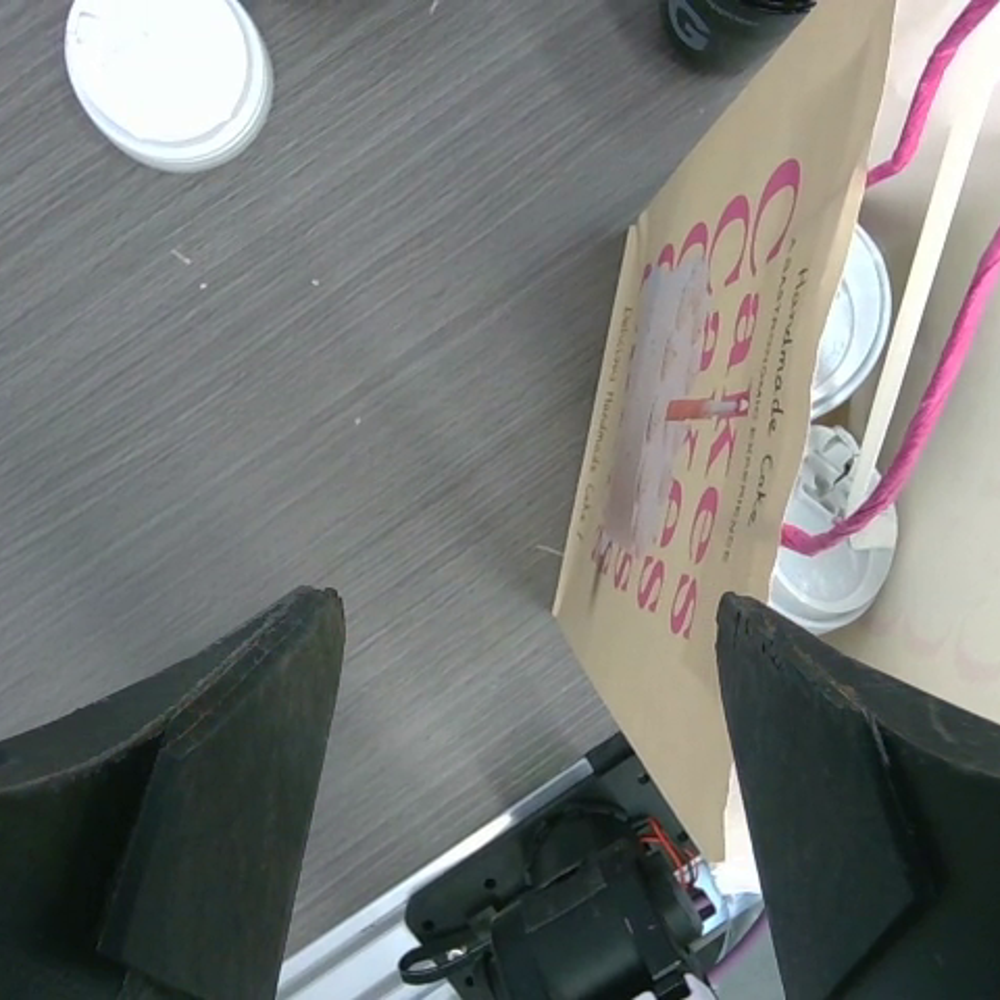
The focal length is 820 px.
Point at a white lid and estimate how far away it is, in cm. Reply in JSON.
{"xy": [169, 73], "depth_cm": 37.6}
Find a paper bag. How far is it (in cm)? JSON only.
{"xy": [701, 448], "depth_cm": 24.3}
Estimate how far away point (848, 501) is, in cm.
34.0
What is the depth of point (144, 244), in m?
0.41
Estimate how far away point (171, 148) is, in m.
0.39
